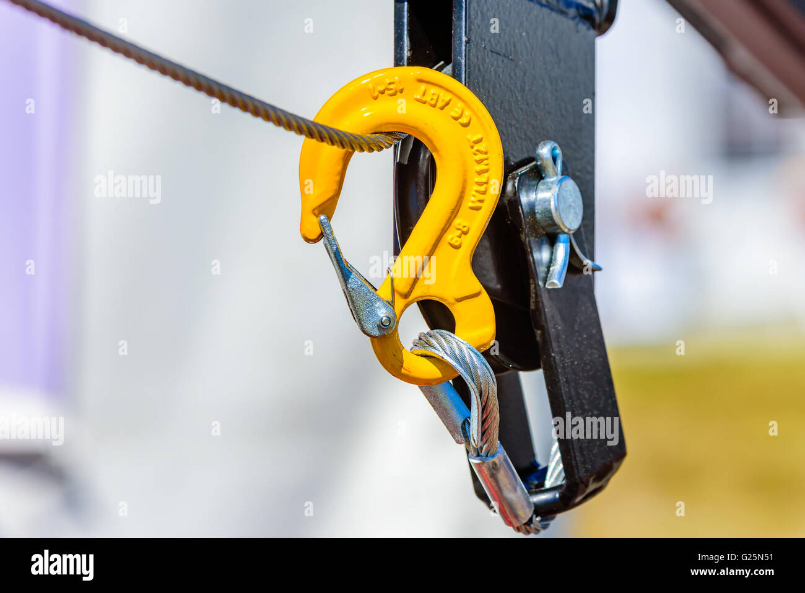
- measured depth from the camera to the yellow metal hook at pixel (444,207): 0.323 metres.
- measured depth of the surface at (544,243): 0.360 metres.
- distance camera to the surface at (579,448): 0.365 metres.
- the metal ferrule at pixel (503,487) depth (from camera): 0.351 metres.
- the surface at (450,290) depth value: 0.325 metres.
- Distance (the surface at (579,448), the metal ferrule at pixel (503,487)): 0.035 metres.
